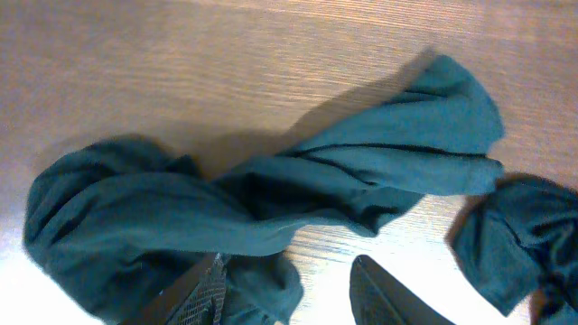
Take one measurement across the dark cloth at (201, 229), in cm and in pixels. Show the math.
Real size ≈ 45.2 cm
Edges: (44, 269), (486, 158)
Size in the image = sqrt((486 - 44)^2 + (269 - 158)^2) = 456 px
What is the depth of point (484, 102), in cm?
30.1
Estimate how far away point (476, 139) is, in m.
0.31
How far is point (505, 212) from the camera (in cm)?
30.5
